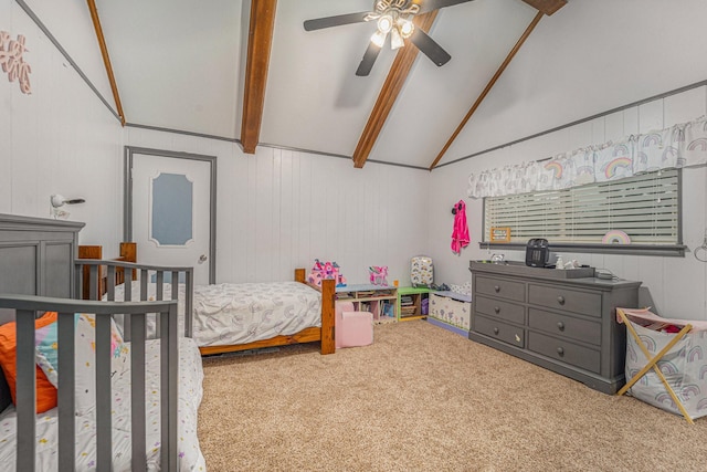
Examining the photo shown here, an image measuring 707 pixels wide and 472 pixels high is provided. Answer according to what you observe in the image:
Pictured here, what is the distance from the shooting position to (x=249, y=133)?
11.1ft

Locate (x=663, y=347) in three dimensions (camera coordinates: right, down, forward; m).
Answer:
(2.04, 0.74, 2.02)

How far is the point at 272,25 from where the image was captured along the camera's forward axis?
2.44 meters

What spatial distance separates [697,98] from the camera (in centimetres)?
219

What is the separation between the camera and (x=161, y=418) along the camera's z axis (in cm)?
89

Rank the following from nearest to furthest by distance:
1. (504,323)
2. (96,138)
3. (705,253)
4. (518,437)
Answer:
(518,437)
(705,253)
(96,138)
(504,323)

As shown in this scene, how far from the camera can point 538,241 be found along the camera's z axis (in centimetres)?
289

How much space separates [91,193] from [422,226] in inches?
155

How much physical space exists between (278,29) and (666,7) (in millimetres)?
2990

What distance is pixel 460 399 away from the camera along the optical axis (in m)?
2.13

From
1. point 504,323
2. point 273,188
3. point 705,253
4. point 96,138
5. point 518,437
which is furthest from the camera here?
point 273,188

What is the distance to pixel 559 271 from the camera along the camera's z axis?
2543mm

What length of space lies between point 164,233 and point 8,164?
1.94 meters

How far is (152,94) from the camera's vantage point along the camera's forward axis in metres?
3.01

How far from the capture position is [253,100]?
9.91ft

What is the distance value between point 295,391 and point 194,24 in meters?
3.05

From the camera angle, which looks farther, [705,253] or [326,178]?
[326,178]

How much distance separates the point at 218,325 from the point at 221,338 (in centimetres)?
12

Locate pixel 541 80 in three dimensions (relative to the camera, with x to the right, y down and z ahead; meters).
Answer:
(1.91, -1.58, 3.11)

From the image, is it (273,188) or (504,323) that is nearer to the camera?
(504,323)

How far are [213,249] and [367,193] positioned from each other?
215cm

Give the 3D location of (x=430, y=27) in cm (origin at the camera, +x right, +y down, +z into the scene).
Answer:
(73, -198, 290)

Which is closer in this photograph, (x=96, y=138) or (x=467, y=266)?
(x=96, y=138)
